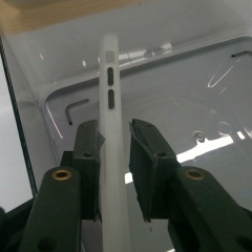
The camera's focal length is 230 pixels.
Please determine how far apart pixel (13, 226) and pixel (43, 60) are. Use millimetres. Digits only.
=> 182
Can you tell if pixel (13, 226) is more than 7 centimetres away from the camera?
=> no
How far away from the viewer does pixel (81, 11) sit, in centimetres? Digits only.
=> 23.8
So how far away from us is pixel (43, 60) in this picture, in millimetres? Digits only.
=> 208
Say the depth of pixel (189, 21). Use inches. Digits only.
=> 9.7
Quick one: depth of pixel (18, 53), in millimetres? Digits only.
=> 209
